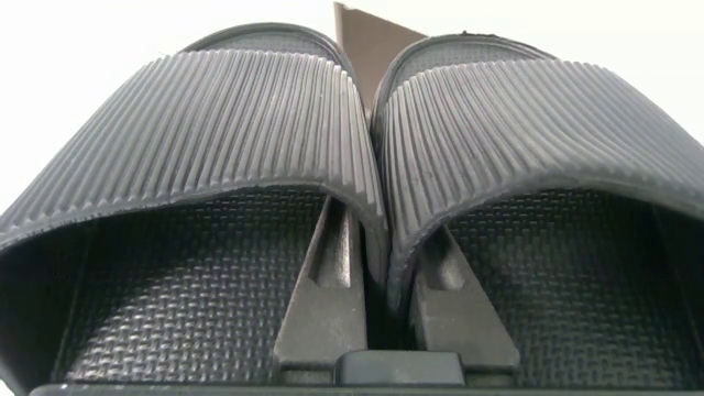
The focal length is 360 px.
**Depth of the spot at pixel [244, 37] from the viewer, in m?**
0.145

